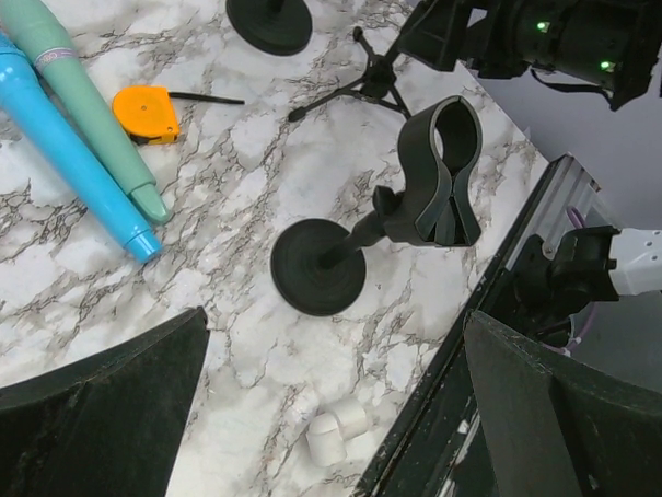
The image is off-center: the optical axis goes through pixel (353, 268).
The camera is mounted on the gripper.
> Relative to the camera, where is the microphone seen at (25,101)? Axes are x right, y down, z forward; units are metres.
[-0.276, -0.141, 0.358]
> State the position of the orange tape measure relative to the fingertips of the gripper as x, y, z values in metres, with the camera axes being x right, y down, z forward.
[-0.199, -0.172, 0.269]
